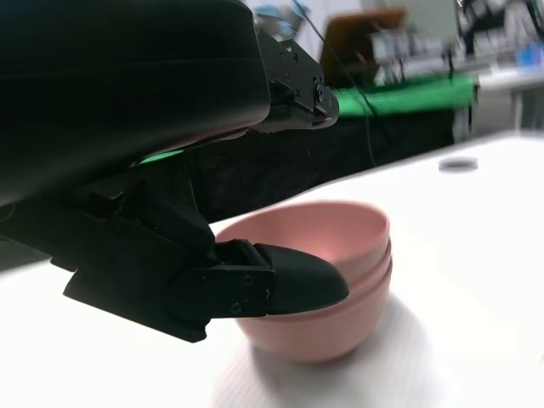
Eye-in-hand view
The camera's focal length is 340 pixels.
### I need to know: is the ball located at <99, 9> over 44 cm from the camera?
Ball not found.

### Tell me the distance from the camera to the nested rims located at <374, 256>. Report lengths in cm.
19.2 cm.

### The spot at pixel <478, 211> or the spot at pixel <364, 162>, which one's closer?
The spot at pixel <478, 211>.

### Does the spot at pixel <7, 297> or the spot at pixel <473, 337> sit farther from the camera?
The spot at pixel <7, 297>.

